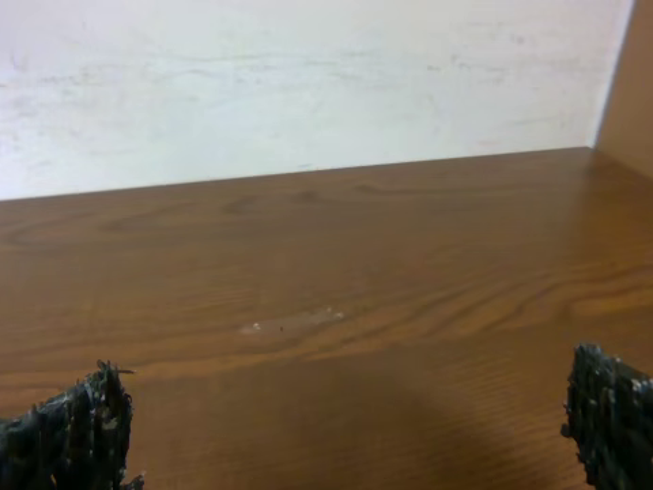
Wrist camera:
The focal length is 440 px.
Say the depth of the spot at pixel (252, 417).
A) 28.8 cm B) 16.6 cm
A
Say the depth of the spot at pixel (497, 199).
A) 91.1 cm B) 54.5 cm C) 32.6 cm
B
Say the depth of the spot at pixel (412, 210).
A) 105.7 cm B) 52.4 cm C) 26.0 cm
B
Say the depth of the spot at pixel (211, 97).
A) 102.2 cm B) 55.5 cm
B
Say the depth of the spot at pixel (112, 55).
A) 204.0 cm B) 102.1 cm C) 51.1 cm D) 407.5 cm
C
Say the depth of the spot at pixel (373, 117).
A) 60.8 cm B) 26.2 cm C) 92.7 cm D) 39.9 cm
A
